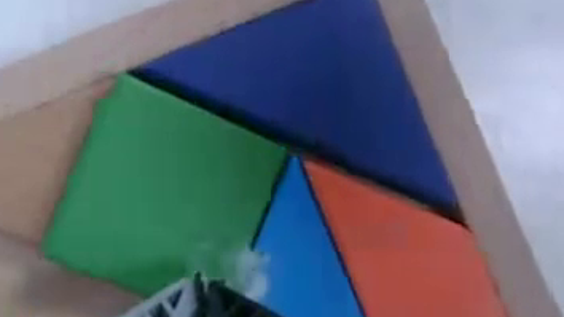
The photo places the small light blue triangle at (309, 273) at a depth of 137 millimeters.
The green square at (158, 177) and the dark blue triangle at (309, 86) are 34 millimeters apart.
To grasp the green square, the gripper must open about 37 millimeters.
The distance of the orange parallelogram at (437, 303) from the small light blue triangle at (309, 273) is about 25 millimeters.
